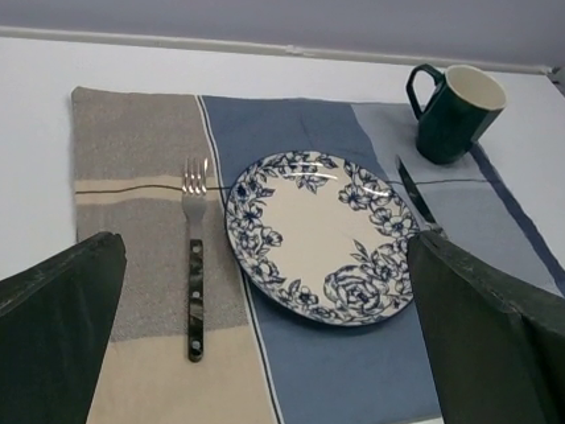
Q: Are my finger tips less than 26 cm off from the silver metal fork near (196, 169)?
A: No
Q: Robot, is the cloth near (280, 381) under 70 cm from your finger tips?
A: Yes
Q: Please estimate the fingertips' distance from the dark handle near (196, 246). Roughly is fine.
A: Around 35 cm
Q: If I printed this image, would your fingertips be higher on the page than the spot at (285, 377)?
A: Yes
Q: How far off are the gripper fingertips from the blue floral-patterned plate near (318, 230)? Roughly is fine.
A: Around 40 cm
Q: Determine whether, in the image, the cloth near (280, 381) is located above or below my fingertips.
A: Below
